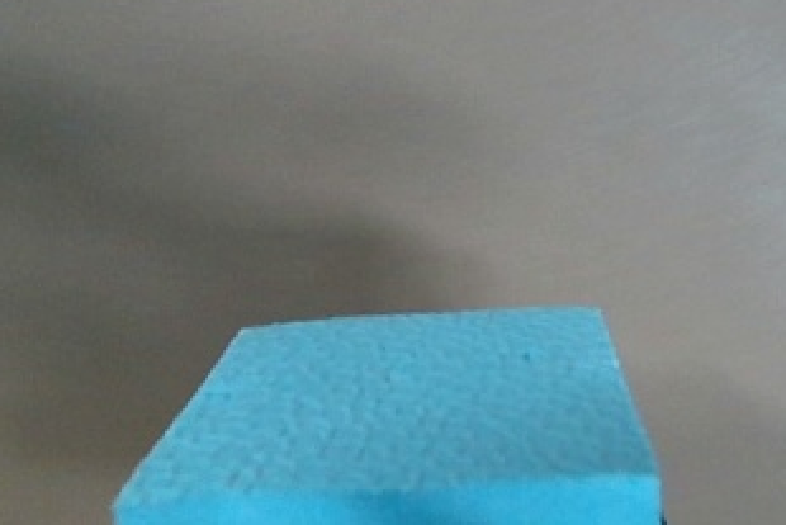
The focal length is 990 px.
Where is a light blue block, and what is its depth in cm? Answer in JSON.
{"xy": [399, 511], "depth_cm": 10.2}
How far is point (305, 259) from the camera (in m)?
0.237
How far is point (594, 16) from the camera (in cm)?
23.4
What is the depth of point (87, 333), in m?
0.239
